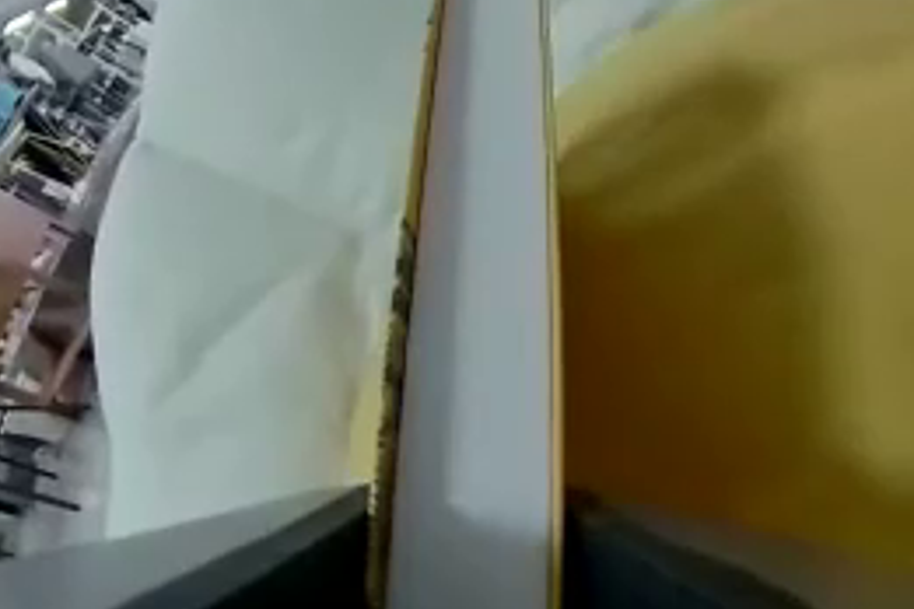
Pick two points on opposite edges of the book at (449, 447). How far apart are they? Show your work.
Actual size ≈ 3.3 cm
Edge pixels: (380, 444), (558, 454)
Size in the image = sqrt((558 - 380)^2 + (454 - 444)^2) = 178 px
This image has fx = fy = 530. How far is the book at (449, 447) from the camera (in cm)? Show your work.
Distance from the camera = focal length * actual size / size in the image = 530 * 3.3 / 178 = 9.8 cm
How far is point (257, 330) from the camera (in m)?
0.313
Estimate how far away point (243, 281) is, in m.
0.327
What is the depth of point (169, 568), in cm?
6.1
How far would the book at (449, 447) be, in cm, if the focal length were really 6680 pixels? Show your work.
Distance from the camera = focal length * actual size / size in the image = 6680 * 3.3 / 178 = 123.8 cm
